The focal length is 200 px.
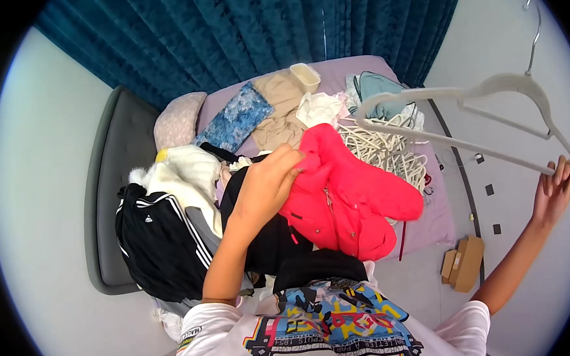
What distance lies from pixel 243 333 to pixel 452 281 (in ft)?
5.888

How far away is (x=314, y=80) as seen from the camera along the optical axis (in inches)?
51.07

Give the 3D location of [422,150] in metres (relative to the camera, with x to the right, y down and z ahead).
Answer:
(0.945, -0.198, 1.137)

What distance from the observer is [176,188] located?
84.7 centimetres

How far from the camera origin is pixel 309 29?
44.61 inches

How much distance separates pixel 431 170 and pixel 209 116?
1744 mm

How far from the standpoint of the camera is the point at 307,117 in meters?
1.248

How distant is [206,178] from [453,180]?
203.3 cm

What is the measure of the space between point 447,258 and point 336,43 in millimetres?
2023

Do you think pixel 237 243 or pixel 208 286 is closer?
pixel 237 243

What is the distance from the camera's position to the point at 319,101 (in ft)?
4.326

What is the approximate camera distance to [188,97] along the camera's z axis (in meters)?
1.480

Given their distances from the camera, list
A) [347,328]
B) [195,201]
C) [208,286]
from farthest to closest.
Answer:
[195,201] → [208,286] → [347,328]

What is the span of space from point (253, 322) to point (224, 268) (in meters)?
0.108

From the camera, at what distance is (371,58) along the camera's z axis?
1360mm

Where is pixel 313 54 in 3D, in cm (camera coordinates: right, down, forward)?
(21.7, -101.0, 139.5)

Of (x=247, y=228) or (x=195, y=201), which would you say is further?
(x=195, y=201)

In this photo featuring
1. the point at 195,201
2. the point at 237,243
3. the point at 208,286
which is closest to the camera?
the point at 237,243

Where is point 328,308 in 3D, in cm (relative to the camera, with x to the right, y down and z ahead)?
(7.0, 21.9, 27.9)

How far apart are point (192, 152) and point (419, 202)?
1256 mm

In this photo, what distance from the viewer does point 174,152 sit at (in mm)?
1174

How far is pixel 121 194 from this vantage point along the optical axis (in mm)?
844
